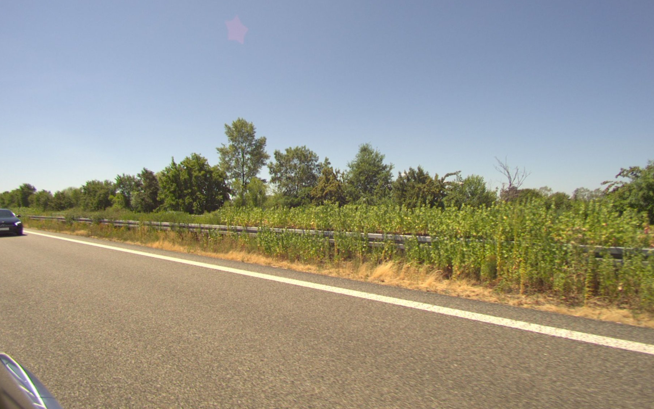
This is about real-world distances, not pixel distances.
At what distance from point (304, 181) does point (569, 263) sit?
3780cm

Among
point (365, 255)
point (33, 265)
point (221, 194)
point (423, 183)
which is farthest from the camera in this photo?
point (221, 194)

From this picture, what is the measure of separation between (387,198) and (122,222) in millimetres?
22922

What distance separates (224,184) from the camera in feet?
193

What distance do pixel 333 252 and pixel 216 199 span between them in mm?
49303

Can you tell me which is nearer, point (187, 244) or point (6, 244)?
point (187, 244)

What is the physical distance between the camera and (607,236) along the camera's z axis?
5969 mm

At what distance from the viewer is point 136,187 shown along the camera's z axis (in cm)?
6766

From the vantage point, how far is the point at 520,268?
6330 millimetres

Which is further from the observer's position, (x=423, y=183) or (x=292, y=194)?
(x=292, y=194)

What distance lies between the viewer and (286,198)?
41.8m

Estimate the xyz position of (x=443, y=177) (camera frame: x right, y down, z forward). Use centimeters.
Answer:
(1024, -231, 3200)

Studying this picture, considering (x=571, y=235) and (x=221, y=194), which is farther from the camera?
(x=221, y=194)

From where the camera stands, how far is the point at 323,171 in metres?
39.7

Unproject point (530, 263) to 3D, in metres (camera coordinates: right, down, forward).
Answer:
(3.44, 0.98, 6.23)

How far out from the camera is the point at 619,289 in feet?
17.1

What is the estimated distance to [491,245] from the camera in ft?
22.7

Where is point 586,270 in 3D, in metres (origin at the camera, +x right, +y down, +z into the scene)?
(4.15, 1.02, 5.93)

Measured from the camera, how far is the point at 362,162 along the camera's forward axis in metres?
37.9

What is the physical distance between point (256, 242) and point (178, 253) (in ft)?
8.37

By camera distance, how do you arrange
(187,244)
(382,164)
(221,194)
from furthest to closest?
(221,194) → (382,164) → (187,244)

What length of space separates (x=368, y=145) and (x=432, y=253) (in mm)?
32119

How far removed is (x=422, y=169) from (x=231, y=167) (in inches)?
1454
